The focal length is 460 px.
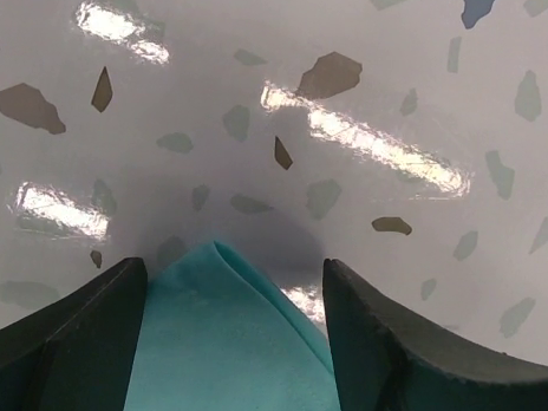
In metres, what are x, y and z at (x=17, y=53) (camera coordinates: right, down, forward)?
(-0.074, -0.043, 0.127)

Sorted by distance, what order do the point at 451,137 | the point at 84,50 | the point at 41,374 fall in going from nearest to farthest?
the point at 41,374 → the point at 84,50 → the point at 451,137

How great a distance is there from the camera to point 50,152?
13.6 centimetres

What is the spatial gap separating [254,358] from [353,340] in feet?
0.191

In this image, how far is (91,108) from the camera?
0.439 feet

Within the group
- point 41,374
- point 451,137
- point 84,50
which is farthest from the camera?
point 451,137

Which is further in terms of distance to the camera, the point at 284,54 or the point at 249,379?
the point at 249,379

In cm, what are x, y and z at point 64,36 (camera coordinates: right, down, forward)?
(-6.0, -4.8, 12.7)

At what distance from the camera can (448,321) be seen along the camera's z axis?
17.0 cm

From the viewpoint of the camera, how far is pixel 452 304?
16.8cm

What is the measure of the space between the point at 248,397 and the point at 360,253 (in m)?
0.063

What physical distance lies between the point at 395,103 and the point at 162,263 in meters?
0.091

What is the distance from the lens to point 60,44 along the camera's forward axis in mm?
128

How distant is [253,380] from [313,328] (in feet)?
0.089

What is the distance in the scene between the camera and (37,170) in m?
0.137

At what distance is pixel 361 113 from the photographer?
5.67 inches

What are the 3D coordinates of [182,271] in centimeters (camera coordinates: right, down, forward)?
(-3.0, 2.1, 15.0)

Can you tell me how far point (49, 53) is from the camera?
0.421 feet

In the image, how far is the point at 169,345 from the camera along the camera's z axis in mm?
152

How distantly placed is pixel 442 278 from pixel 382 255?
2.4 cm

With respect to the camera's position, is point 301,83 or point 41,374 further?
point 301,83

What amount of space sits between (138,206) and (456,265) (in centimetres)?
11.0
